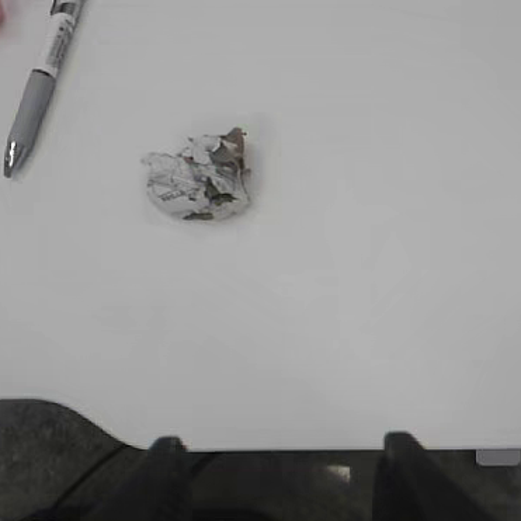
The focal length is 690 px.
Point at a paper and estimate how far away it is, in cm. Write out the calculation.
Pixel: (195, 183)
Endpoints: (148, 185), (245, 171)
Apparent span = √((245 - 148)² + (185 - 171)²) = 98 px
True span ≈ 4.5 cm
Distance = focal length × true span / apparent span = 690 × 4.5 / 98 = 31.7 cm
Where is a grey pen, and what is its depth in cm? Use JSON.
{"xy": [24, 129], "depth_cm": 34.1}
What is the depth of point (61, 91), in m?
0.35
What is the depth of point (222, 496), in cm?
102.9
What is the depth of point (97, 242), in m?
0.33
